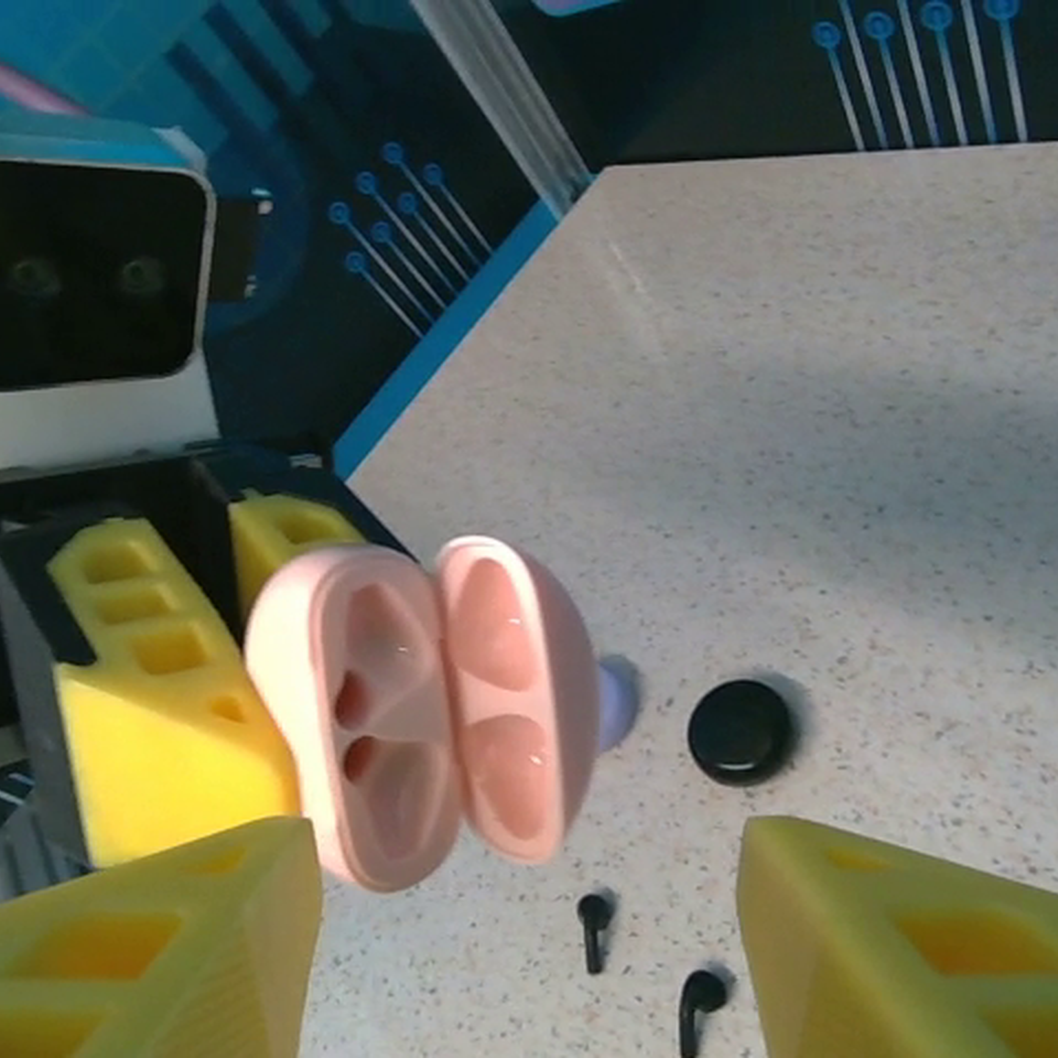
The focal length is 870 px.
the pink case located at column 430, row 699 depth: 0.12 m.
